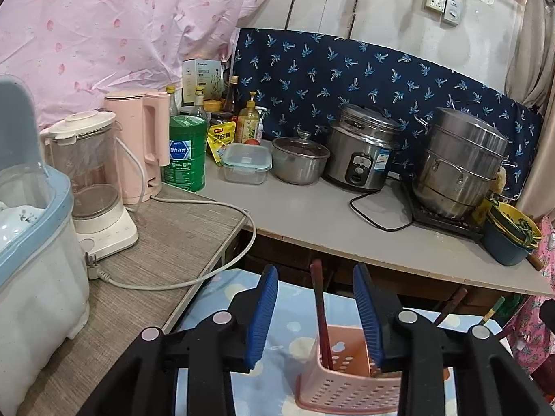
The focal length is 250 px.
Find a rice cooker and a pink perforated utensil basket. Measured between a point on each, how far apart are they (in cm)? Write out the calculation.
Rice cooker: pixel (362, 143), depth ≈ 74.4 cm
Pink perforated utensil basket: pixel (346, 391), depth ≈ 21.8 cm
Gap across the image ≈ 40.9 cm
Depth gap = 74.4 − 21.8 = 52.6 cm
Distance = √(gap across the image² + depth gap²) = √(40.9² + 52.6²) = 66.6 cm
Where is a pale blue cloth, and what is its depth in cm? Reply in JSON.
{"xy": [258, 409], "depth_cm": 24.5}
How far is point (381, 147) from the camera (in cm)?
75.1
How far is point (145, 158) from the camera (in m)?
0.436
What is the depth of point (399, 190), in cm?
94.7
